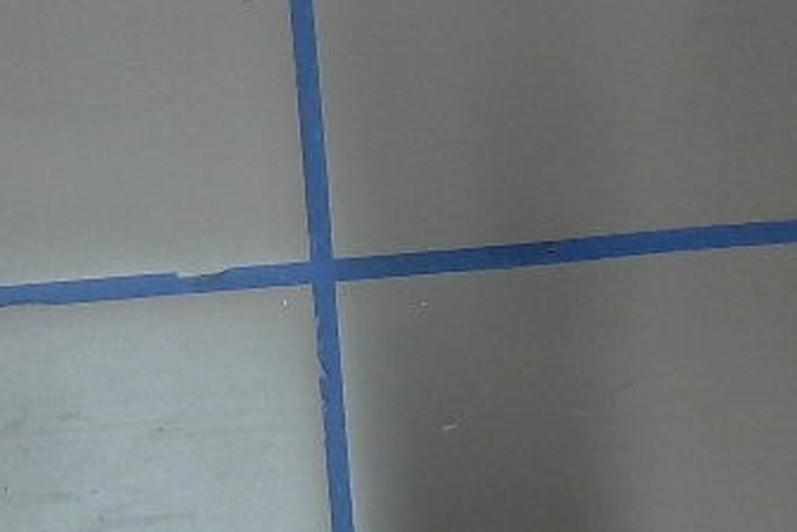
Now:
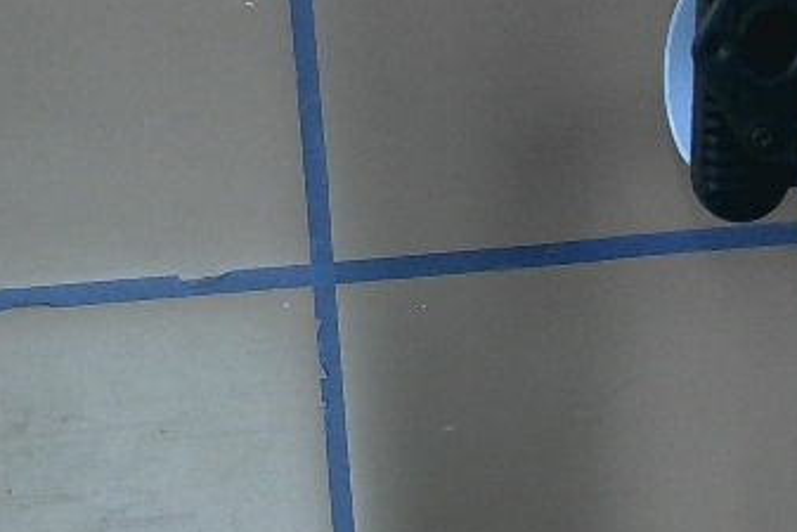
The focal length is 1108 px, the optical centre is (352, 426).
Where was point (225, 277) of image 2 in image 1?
[224, 275]
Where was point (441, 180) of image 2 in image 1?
[441, 177]
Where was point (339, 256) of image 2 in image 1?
[338, 253]
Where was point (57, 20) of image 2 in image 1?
[54, 15]
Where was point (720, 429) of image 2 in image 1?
[721, 428]
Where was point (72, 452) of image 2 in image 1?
[69, 451]
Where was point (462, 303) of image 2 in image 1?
[462, 301]
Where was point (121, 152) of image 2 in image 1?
[119, 148]
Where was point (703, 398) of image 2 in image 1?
[705, 397]
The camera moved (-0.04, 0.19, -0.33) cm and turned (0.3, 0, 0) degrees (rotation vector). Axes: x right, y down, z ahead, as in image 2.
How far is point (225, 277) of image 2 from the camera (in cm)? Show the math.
Same point in image 1: (224, 275)
Lens distortion: small
With the camera's turn undone = (224, 275) rotated by (-0.3, 0, 0) degrees = (224, 281)
Disparity in y = 281 − 277 = 4 px, too small to triangulate
Depth ≈ 48.6 cm
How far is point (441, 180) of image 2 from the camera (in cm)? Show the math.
Same point in image 1: (441, 177)
Lens distortion: small
With the camera's turn undone = (441, 177) rotated by (-0.3, 0, 0) degrees = (441, 183)
Disparity in y = 183 − 180 = 3 px, too small to triangulate
Depth ≈ 47.8 cm
